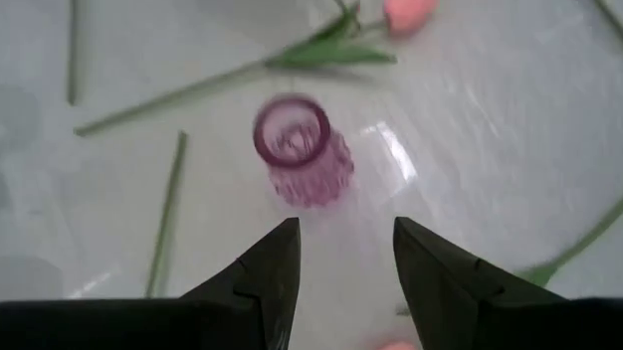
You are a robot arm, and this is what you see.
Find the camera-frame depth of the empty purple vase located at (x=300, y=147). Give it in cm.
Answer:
15.6
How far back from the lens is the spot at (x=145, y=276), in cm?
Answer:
27.0
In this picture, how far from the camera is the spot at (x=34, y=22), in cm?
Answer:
33.2
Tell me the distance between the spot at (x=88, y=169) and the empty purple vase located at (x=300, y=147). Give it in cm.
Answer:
24.4
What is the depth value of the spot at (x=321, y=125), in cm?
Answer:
15.4
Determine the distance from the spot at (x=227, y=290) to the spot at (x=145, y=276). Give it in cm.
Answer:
25.2
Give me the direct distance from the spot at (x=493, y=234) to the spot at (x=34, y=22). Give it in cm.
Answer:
47.5
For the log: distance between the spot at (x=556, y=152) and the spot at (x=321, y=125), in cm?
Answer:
20.1
